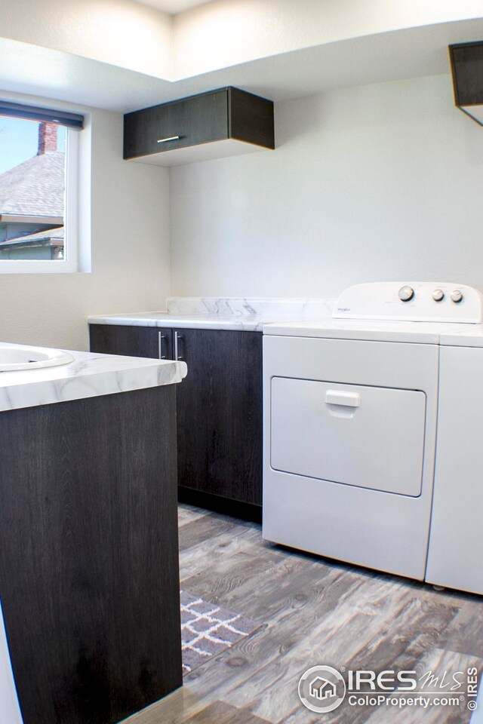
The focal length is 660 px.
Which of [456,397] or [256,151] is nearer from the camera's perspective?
[456,397]

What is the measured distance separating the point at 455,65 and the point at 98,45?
1.37 m

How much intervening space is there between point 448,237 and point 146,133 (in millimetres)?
1608

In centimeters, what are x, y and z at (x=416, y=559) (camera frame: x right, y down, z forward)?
(58, 66, 221)

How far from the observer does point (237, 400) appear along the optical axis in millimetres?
2783

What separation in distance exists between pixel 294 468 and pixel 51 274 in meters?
1.60

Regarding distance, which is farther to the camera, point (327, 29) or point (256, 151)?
point (256, 151)

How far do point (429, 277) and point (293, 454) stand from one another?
3.22 ft

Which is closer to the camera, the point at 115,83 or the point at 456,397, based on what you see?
the point at 456,397

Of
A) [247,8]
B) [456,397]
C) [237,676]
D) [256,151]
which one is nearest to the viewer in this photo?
[237,676]

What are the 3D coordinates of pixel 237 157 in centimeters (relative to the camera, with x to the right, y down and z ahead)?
(-2, -105, 342)

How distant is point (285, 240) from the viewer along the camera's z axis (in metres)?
3.25

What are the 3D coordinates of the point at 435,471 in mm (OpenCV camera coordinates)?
(630, 357, 2150)

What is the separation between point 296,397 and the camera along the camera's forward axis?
2439mm

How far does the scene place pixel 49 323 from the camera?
324cm

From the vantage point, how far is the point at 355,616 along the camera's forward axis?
201 centimetres

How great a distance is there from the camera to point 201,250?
364 cm

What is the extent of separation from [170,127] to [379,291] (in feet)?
4.40

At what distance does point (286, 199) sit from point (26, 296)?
1.34 meters

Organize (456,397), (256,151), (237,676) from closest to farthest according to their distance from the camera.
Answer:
(237,676) < (456,397) < (256,151)

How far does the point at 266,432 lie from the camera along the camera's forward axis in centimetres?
256

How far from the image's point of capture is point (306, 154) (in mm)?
3146

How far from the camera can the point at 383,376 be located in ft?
7.28
